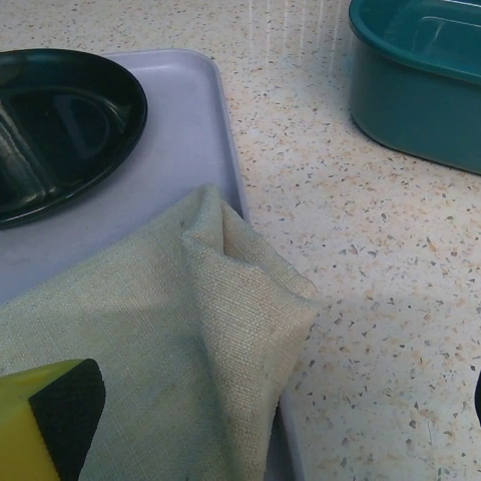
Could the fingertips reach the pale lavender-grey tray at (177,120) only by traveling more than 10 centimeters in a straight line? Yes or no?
Yes.

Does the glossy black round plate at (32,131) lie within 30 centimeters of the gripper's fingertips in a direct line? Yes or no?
Yes.

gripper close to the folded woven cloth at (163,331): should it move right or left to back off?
Right.

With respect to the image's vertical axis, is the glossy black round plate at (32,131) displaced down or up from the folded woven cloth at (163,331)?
Up.

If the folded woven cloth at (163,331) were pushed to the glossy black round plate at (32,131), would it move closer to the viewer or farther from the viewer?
Farther.

